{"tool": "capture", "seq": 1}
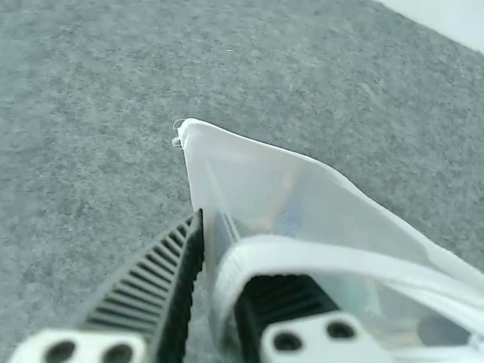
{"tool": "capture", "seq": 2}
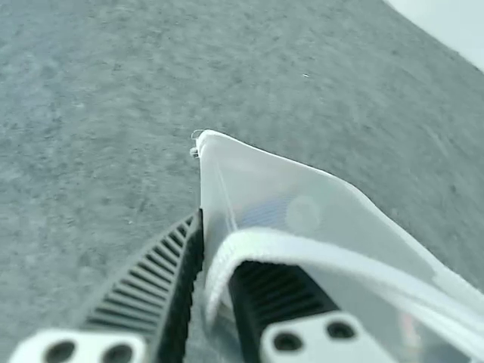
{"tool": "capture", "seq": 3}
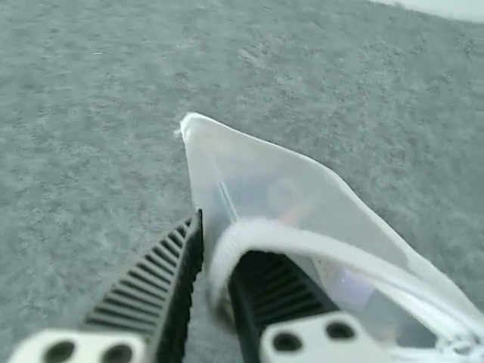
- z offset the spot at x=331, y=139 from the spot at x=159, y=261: 20.8 cm
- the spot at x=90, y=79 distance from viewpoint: 30.5 cm
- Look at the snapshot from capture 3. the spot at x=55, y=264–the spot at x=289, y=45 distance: 28.9 cm
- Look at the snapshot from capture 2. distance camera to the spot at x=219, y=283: 10.5 cm
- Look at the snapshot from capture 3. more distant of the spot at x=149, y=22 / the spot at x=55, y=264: The spot at x=149, y=22
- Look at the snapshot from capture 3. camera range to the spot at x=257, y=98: 31.9 cm
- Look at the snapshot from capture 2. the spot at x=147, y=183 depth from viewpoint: 26.7 cm
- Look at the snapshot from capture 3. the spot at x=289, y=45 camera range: 34.8 cm
